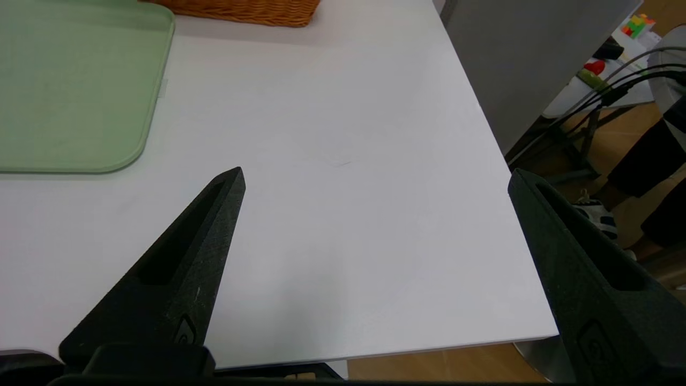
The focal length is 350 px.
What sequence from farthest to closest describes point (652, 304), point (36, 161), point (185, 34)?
point (185, 34)
point (36, 161)
point (652, 304)

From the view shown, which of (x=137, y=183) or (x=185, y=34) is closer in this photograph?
(x=137, y=183)

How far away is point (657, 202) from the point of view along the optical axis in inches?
52.24

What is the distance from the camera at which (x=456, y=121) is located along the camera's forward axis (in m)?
0.443

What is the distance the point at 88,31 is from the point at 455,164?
1.506 feet

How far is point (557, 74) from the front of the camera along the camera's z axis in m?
0.785

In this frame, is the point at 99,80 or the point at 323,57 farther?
the point at 323,57

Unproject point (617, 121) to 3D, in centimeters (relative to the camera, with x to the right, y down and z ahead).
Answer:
(137.5, -37.4, 174.6)

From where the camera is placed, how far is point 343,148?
383mm

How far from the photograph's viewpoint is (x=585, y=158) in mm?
1466

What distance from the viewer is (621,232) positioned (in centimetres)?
126.4

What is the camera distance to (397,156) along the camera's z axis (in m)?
0.392

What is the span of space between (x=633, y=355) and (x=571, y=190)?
1.624 meters

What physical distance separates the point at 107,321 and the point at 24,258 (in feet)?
0.942

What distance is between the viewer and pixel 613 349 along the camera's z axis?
0.224ft

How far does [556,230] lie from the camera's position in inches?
3.54

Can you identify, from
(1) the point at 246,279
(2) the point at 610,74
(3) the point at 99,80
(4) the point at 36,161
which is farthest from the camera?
(2) the point at 610,74

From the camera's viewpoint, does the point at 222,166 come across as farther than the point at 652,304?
Yes

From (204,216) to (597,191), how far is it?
1.735 meters

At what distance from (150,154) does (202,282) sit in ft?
0.986

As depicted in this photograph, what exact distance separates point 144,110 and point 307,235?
22.0 cm

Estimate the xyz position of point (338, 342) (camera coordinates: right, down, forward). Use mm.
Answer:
(-5, 116, 273)

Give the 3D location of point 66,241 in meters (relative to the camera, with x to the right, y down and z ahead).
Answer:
(-0.225, 0.037, 0.278)
